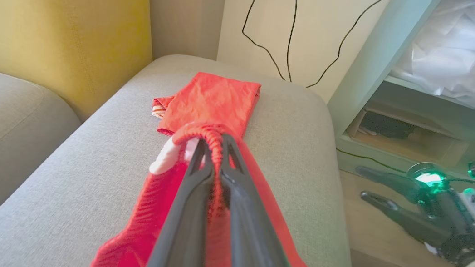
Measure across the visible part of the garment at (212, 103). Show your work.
Real size ≈ 20.7 cm
Edges: (153, 102), (255, 105)
Size in pixels = √((255 − 153)² + (105 − 102)²) = 102 px
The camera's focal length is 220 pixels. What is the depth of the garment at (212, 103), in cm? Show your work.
Depth = focal length × real size ÷ size in pixels = 220 × 20.7 ÷ 102 = 44.6 cm
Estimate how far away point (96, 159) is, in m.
0.359
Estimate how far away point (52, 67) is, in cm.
53.4
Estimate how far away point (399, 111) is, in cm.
77.7
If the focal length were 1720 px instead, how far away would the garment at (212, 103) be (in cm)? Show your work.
Depth = focal length × real size ÷ size in pixels = 1720 × 20.7 ÷ 102 = 349.1 cm
